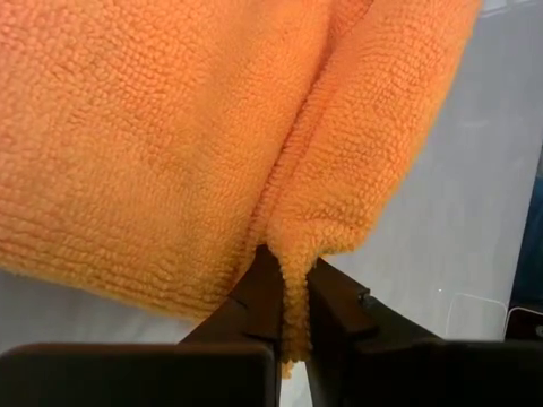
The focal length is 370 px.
Input: Locate the towel and estimate the distance from the camera (mm). Answer 'skip' if you can't see it.
Output: (283,266), 93mm
Input: How far is the surface at (283,110) to the surface at (430,267) (mm)?
Output: 131
